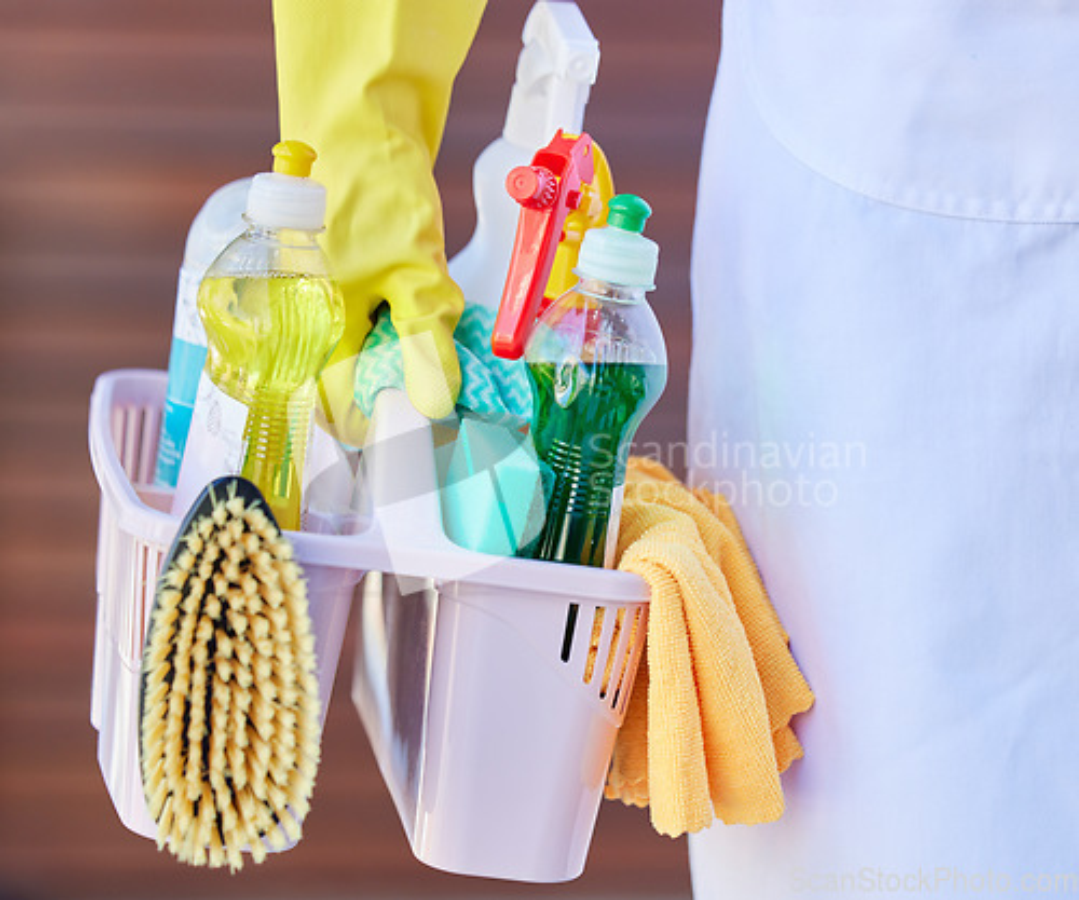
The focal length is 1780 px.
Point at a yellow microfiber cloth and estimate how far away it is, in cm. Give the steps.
Location: (702, 665)
Endpoints: (663, 467), (724, 821)
Apparent size = sqrt((724 - 663)**2 + (821 - 467)**2) = 359 px
Real size ~ 16.4 cm
Depth = focal length * real size / apparent size = 1780 * 16.4 / 359 = 81.3 cm
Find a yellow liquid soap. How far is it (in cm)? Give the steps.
Location: (272, 370)
Endpoints: (266, 275), (281, 527)
Apparent size = sqrt((281 - 266)**2 + (527 - 275)**2) = 252 px
Real size ~ 11.6 cm
Depth = focal length * real size / apparent size = 1780 * 11.6 / 252 = 81.9 cm
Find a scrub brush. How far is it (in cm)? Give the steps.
Location: (227, 685)
Endpoints: (227, 862), (231, 478)
Apparent size = sqrt((231 - 227)**2 + (862 - 478)**2) = 384 px
Real size ~ 16.0 cm
Depth = focal length * real size / apparent size = 1780 * 16.0 / 384 = 74.2 cm
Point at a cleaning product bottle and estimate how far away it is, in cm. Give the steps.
Location: (264, 339)
Endpoints: (281, 525), (294, 141)
Apparent size = sqrt((294 - 281)**2 + (525 - 141)**2) = 384 px
Real size ~ 17.7 cm
Depth = focal length * real size / apparent size = 1780 * 17.7 / 384 = 82.0 cm
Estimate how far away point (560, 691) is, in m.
0.810
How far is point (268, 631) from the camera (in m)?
0.745
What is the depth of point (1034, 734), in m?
0.821
